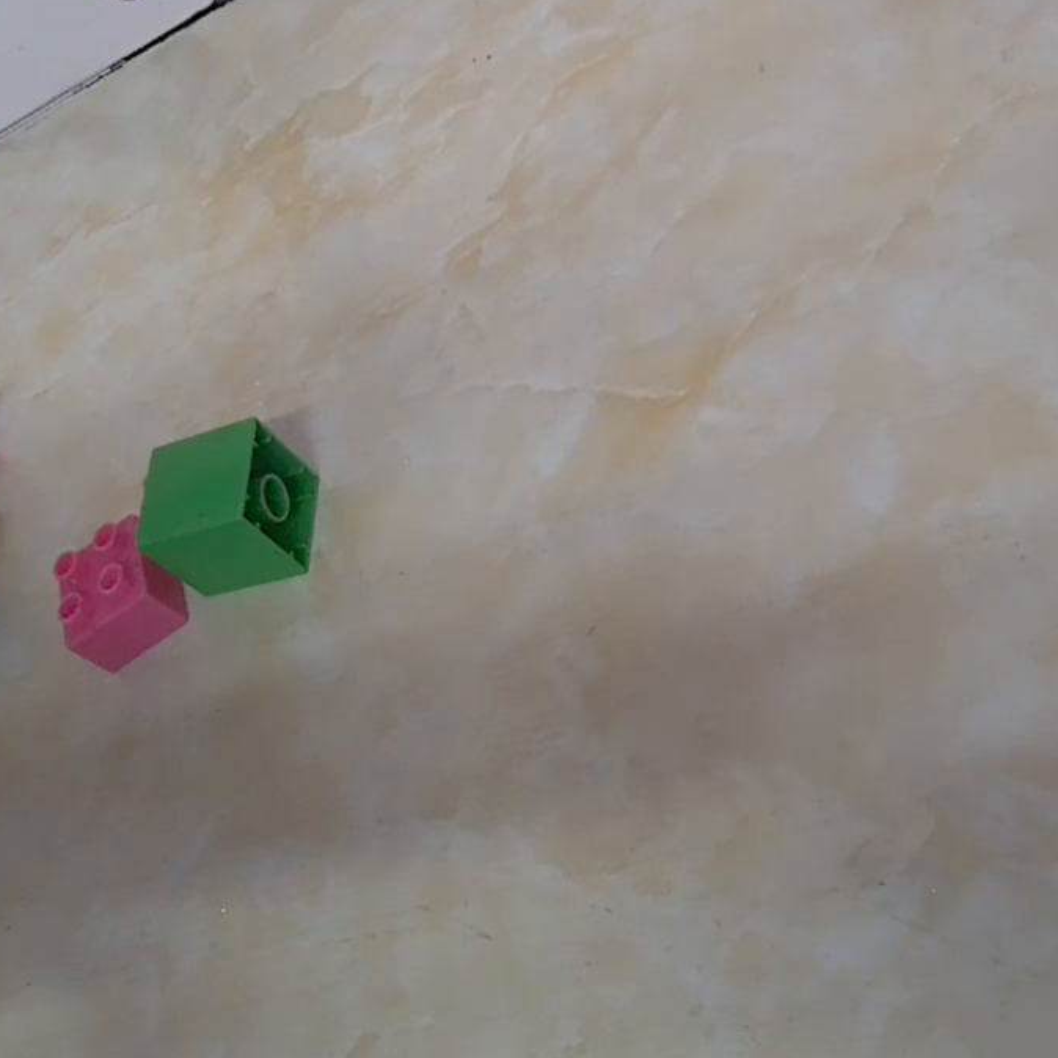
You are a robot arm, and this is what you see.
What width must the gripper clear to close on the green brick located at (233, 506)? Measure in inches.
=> 2
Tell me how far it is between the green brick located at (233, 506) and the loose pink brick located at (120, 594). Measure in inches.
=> 2
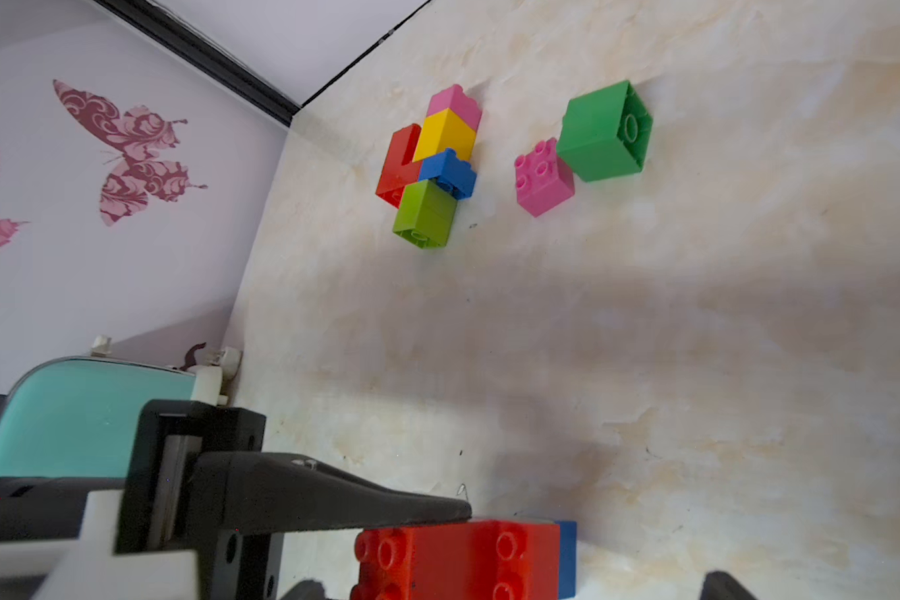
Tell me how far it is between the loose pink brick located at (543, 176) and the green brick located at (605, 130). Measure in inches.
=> 2
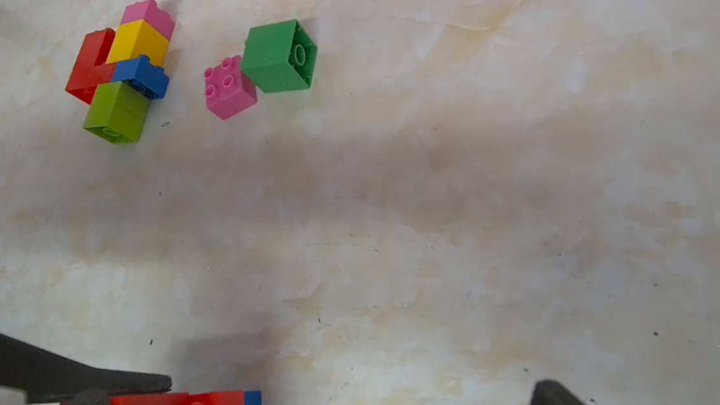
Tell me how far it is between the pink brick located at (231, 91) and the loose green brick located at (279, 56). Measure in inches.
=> 2
